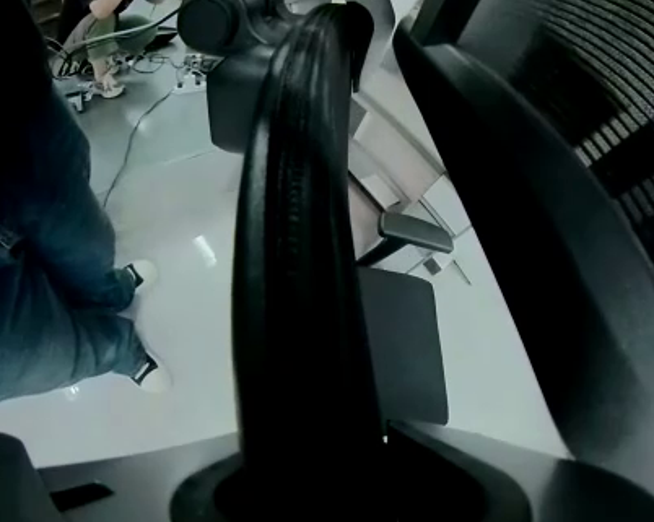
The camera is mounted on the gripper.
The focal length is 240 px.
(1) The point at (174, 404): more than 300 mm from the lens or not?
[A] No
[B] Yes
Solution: B
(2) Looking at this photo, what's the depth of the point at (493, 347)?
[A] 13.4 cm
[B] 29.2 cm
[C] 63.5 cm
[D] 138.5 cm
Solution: D
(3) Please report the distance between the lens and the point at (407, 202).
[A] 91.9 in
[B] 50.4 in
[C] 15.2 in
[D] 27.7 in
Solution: B
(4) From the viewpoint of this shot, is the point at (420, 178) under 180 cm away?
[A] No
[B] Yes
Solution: B
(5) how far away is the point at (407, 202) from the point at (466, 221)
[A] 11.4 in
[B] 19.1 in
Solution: B
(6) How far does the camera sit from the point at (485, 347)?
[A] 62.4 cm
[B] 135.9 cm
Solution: B
